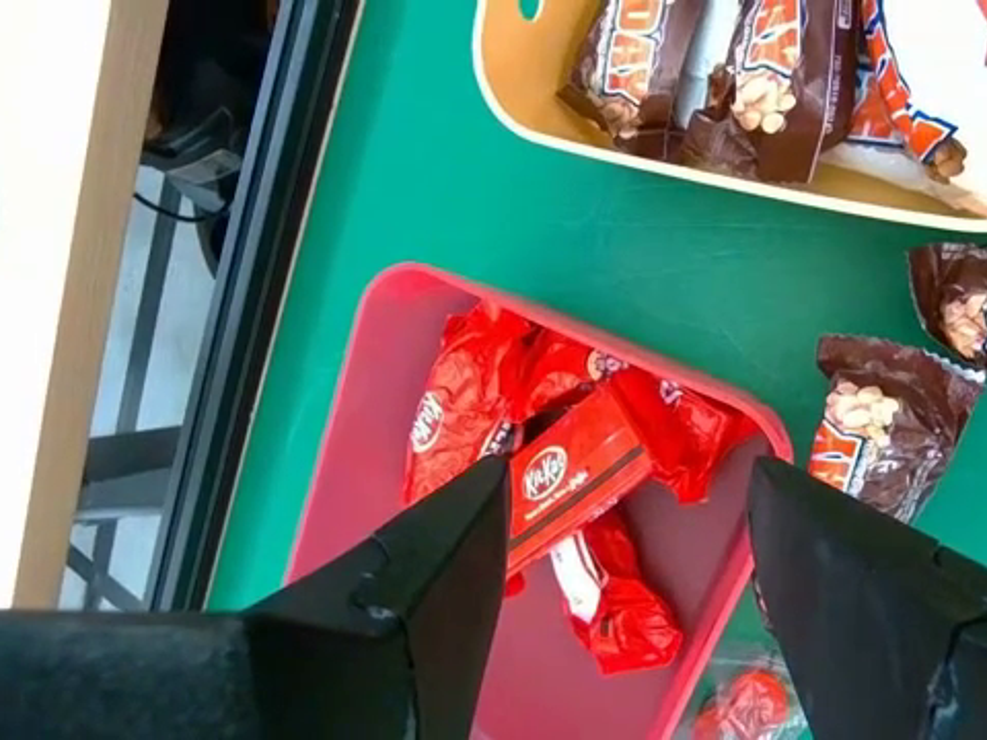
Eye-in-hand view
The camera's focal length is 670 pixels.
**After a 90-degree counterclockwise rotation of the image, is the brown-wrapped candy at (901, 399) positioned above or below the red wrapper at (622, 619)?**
Above.

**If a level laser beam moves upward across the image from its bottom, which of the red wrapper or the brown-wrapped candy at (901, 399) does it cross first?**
The red wrapper.

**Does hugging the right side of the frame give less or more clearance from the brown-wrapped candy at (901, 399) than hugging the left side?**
Less.

